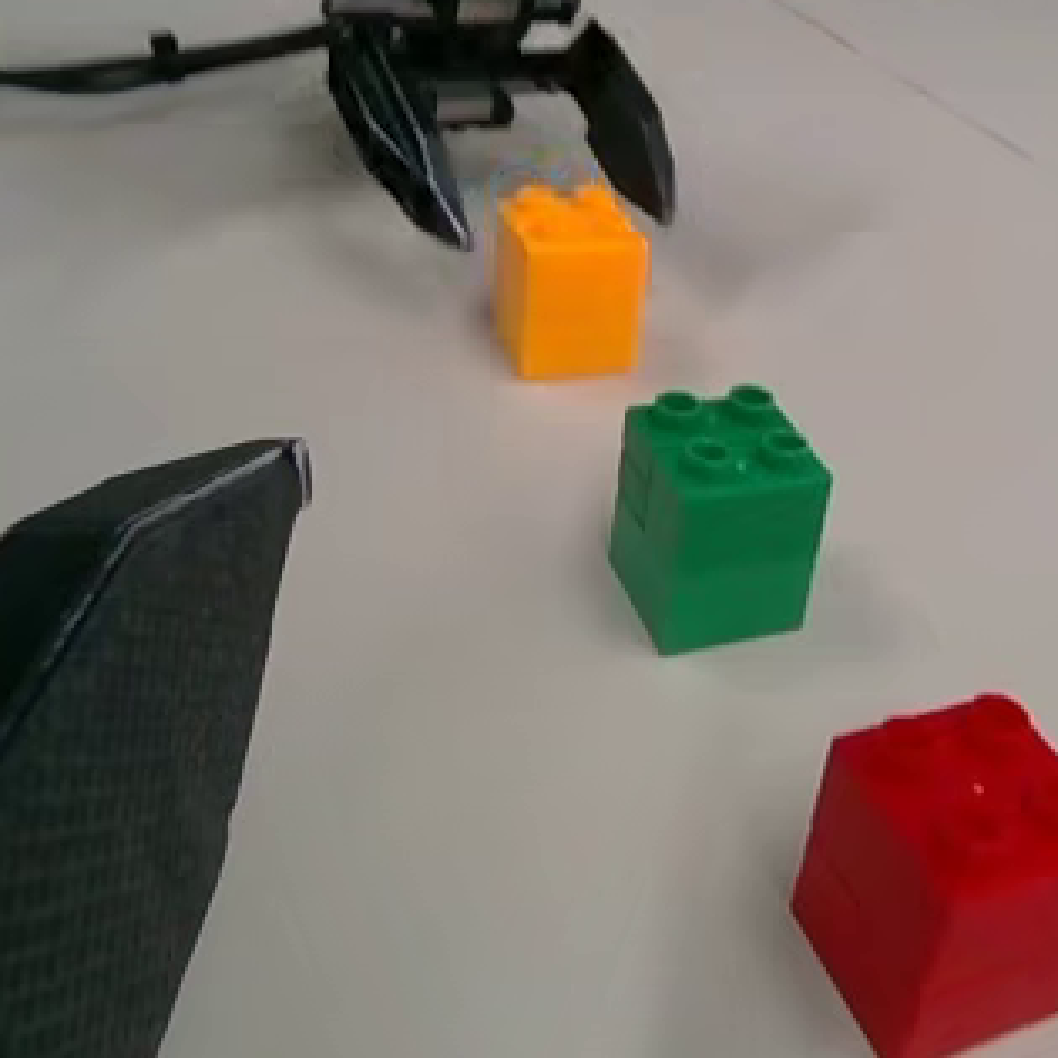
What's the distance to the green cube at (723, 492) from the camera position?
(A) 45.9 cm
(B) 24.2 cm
B
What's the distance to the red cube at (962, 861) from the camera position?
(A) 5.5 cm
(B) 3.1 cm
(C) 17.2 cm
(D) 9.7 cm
C
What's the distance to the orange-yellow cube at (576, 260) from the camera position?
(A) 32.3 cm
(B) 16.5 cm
A
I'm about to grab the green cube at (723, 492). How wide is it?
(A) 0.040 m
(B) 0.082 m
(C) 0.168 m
A
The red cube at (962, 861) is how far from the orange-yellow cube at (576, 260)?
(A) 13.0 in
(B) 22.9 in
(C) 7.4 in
C
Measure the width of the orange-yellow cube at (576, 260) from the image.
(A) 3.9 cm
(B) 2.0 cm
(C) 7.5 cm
A
